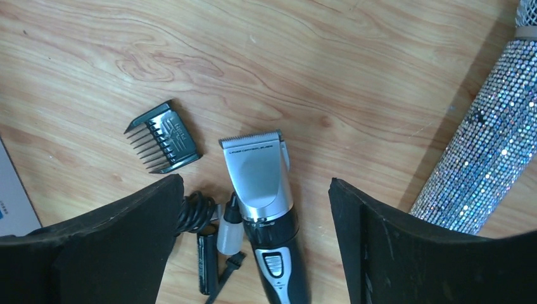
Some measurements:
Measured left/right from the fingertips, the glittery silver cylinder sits 13.1 centimetres right.
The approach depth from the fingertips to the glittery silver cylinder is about 1.4 centimetres.
